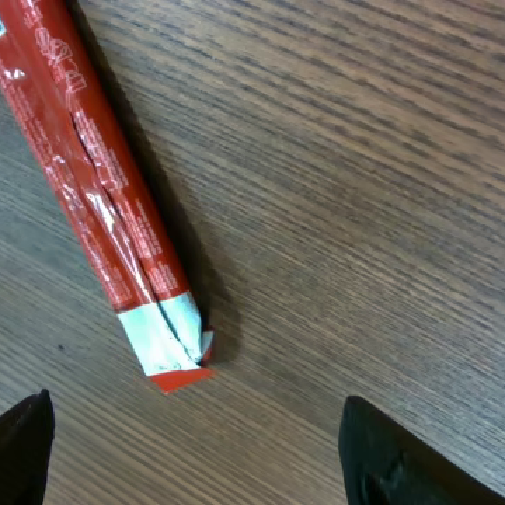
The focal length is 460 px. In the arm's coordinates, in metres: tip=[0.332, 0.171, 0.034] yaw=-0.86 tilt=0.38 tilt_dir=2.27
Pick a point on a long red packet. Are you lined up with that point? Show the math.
Long red packet: at (24, 32)
Where the gripper would land: (254, 310)
Offset right in the picture ≈ -0.064 m
Offset up in the picture ≈ 0.073 m
Picture right, in the arm's axes = (cos(yaw), sin(yaw)) = (cos(-0.86), sin(-0.86)) = (0.652, -0.758)
Picture up, in the arm's axes = (-sin(yaw), cos(yaw)) = (0.758, 0.652)
Move = offset right · picture right + offset up · picture up = -0.064 · (0.652, -0.758) + 0.073 · (0.758, 0.652) = (0.014, 0.096) m
New position = tip + move = (0.332, 0.171) + (0.014, 0.096) = (0.346, 0.267) m
Distance to move = √(0.014² + 0.096²) = 0.097 m
Lined up (within 0.02 m)? 0.097 ≥ 0.02, so no
